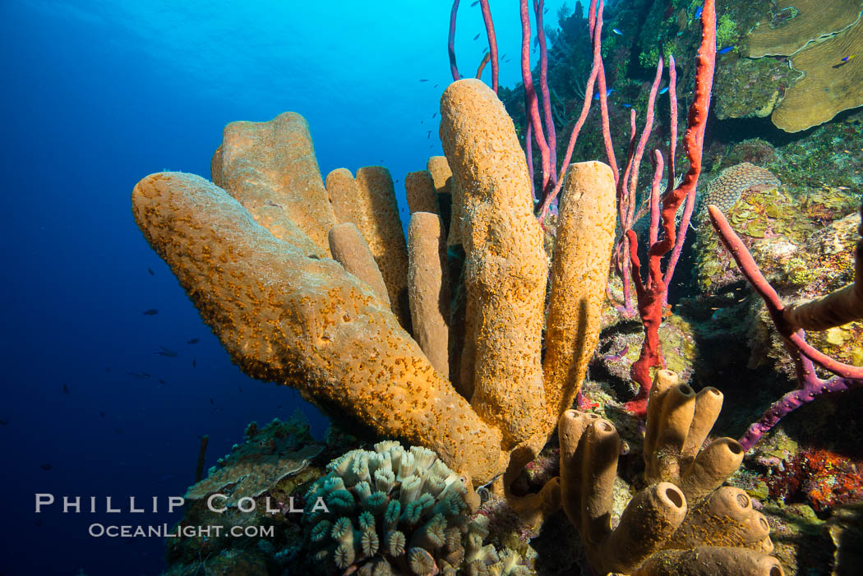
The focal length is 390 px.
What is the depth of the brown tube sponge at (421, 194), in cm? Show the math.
Edge pixels: (421, 170), (421, 212)
True size ≈ 9.3 cm
Apparent size = 212 − 170 = 42 px
Depth = focal length × true size / apparent size = 390 × 9.3 / 42 = 86.4 cm
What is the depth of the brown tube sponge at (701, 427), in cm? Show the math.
Edge pixels: (711, 387), (692, 459)
True size ≈ 10.0 cm
Apparent size = √((711 − 692)² + (459 − 387)²) = 74 px
Depth = focal length × true size / apparent size = 390 × 10.0 / 74 = 52.7 cm
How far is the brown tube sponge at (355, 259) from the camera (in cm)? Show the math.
Edge pixels: (338, 223), (389, 307)
True size ≈ 17.9 cm
Apparent size = √((389 − 338)² + (307 − 223)²) = 98 px
Depth = focal length × true size / apparent size = 390 × 17.9 / 98 = 71.2 cm
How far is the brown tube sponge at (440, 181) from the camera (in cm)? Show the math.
Edge pixels: (437, 156), (460, 244)
True size ≈ 21.4 cm
Apparent size = √((460 − 437)² + (244 − 156)²) = 91 px
Depth = focal length × true size / apparent size = 390 × 21.4 / 91 = 91.7 cm
